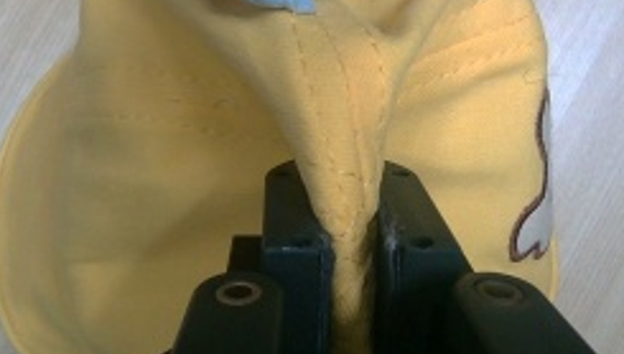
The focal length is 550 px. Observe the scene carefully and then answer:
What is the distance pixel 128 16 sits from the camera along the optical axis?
134mm

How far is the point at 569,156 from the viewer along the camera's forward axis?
236mm

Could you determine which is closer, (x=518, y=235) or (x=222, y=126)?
(x=222, y=126)

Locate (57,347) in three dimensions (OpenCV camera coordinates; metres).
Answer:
(-0.098, 0.065, 0.205)

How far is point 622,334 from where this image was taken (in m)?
0.236

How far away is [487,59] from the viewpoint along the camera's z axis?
0.141 meters

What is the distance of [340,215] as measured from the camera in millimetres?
88

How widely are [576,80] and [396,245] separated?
0.191m

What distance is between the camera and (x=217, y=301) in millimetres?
72

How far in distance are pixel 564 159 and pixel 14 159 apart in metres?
0.225

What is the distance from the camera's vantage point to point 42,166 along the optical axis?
212 mm

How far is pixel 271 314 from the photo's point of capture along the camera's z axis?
0.228 ft

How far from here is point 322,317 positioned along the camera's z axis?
82mm

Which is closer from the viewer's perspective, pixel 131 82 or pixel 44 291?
pixel 131 82

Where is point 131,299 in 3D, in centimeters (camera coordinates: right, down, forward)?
(-4.9, 3.3, 14.6)

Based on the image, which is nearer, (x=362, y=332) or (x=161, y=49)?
(x=362, y=332)

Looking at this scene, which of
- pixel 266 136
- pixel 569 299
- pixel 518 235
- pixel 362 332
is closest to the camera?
pixel 362 332

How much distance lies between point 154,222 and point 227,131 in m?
0.032

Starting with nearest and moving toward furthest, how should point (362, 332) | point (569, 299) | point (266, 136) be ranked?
point (362, 332) → point (266, 136) → point (569, 299)

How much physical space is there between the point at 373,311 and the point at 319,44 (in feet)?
0.145

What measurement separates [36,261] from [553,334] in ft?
0.641

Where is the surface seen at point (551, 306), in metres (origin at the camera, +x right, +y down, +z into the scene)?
(0.030, 0.017, 0.071)
